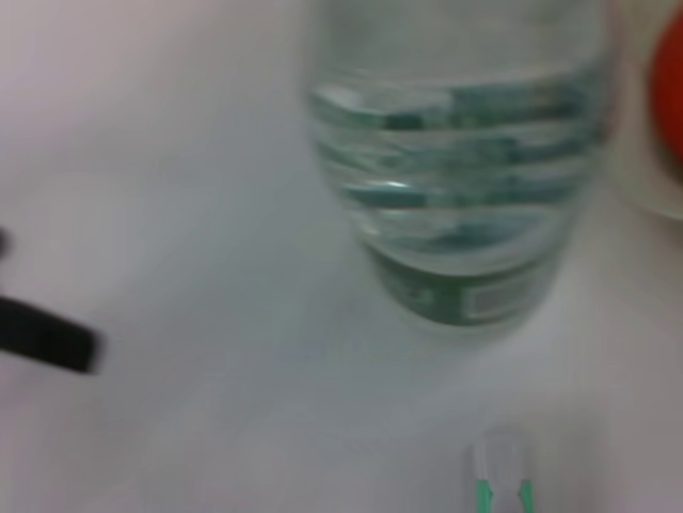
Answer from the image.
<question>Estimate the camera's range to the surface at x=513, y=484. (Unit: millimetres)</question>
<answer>199 millimetres</answer>
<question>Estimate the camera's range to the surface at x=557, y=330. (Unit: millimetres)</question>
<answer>211 millimetres</answer>
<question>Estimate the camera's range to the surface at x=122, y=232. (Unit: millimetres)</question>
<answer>248 millimetres</answer>
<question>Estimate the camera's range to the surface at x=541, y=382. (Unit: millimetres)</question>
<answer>207 millimetres</answer>
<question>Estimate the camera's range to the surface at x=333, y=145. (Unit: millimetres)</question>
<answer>244 millimetres</answer>
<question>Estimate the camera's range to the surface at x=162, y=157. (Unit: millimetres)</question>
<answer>255 millimetres</answer>
